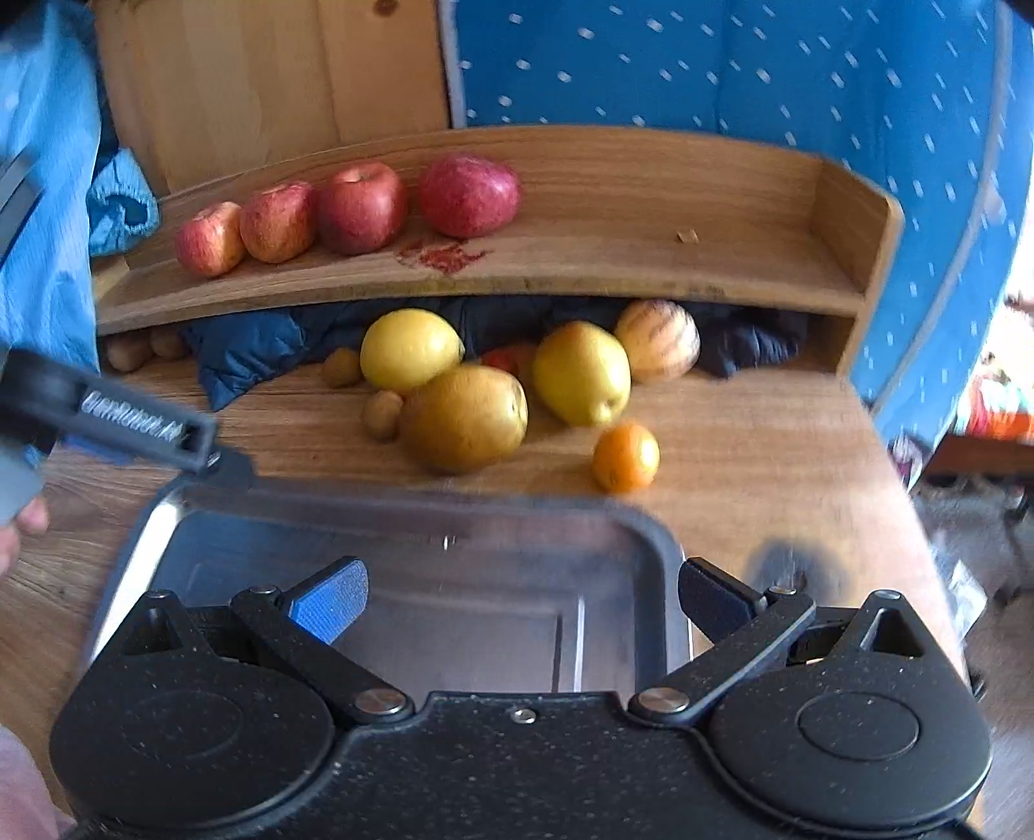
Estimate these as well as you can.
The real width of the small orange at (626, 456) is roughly 3 centimeters.
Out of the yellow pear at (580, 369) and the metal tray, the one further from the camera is the yellow pear.
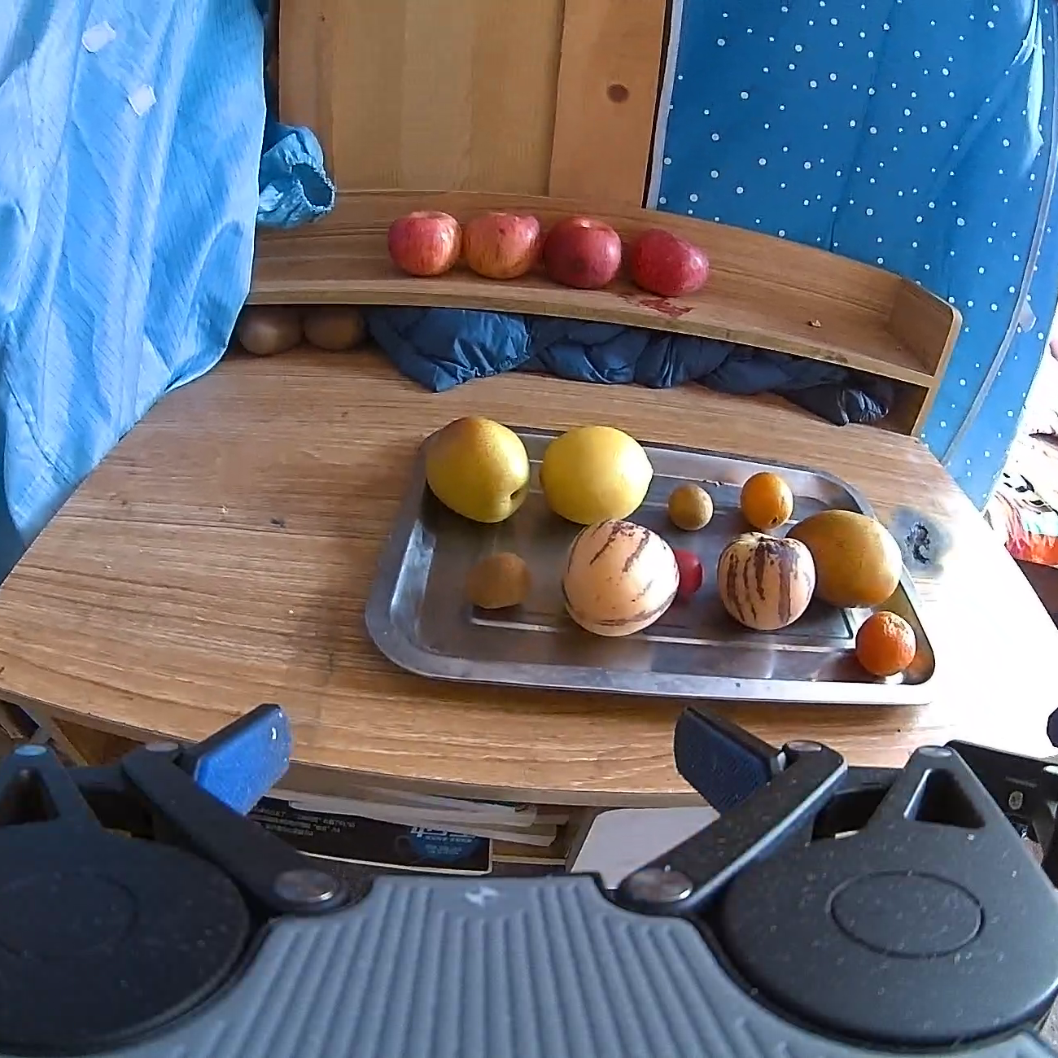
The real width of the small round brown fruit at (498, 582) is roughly 3 centimeters.
